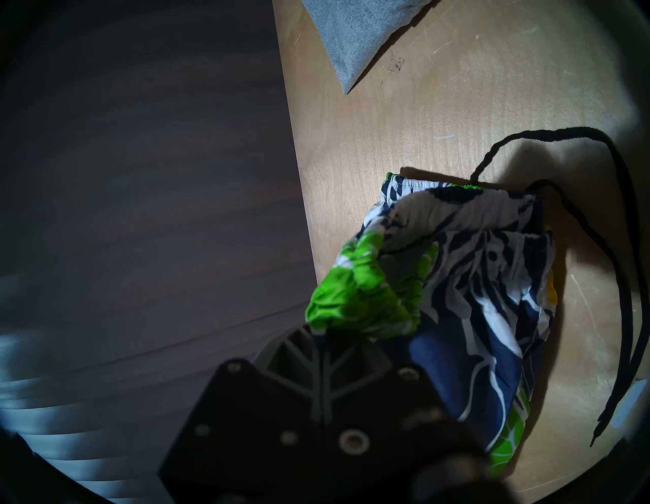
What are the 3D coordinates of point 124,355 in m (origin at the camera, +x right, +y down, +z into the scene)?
(-0.790, 0.423, 0.867)

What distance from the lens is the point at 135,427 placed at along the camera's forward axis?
3.072 feet

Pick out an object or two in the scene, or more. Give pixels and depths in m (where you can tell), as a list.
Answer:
- grey shorts (355, 38): 0.181 m
- dark drawstring (622, 282)

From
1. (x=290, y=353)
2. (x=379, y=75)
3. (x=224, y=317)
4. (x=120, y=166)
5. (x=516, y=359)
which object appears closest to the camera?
(x=290, y=353)

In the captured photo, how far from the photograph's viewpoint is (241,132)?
843 mm

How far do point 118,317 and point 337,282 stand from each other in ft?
3.59

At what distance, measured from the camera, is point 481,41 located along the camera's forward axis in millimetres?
122

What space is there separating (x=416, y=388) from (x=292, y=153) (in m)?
0.97

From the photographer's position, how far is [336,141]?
1.031ft

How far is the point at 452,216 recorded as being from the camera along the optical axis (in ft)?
0.38

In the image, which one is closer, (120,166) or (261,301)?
(120,166)

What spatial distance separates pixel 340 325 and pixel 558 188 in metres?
0.14

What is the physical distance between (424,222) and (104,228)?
101.4cm

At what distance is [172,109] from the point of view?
2.403ft

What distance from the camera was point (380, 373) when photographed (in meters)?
0.07

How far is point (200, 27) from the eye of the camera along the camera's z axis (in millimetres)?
684

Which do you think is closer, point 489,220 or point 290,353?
point 290,353

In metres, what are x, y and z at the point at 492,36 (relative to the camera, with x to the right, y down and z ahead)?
(0.103, -0.129, 0.114)
